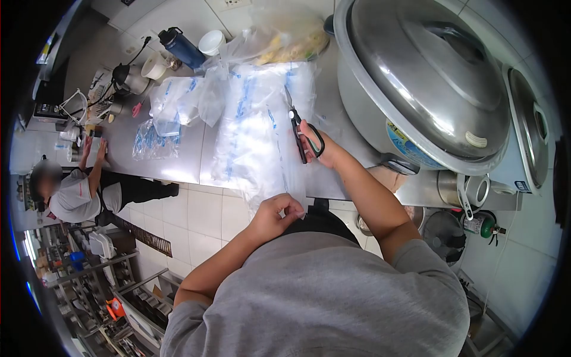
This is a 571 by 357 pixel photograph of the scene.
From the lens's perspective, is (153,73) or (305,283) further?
(153,73)

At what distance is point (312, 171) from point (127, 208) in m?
2.614

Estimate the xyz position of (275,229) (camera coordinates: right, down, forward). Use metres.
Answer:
(-0.024, 0.088, 0.341)

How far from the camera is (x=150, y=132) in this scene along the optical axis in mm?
602

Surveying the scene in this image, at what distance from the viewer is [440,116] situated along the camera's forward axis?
0.172 m

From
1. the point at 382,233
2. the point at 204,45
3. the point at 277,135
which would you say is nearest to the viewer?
the point at 382,233

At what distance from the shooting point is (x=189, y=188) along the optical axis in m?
1.550

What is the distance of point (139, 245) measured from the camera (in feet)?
5.721

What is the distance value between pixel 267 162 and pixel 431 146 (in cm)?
39.3

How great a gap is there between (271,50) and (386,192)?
489 mm

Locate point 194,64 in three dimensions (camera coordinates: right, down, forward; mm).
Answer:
(-373, -472, 538)

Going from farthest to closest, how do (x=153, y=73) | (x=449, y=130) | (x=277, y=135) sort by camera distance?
(x=153, y=73)
(x=277, y=135)
(x=449, y=130)

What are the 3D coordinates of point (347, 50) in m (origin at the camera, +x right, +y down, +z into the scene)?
(0.093, -0.208, 0.219)

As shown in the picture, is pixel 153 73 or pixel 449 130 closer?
pixel 449 130

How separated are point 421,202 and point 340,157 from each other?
31.6cm

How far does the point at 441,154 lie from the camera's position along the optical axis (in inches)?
7.89

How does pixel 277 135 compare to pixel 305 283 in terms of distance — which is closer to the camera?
pixel 305 283

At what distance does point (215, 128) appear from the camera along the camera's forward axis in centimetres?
55.0

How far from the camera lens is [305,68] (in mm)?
471

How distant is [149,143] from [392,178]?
913mm

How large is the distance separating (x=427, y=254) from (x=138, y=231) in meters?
2.714

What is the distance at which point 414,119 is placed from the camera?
0.667ft

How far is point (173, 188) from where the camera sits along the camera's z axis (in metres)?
1.501
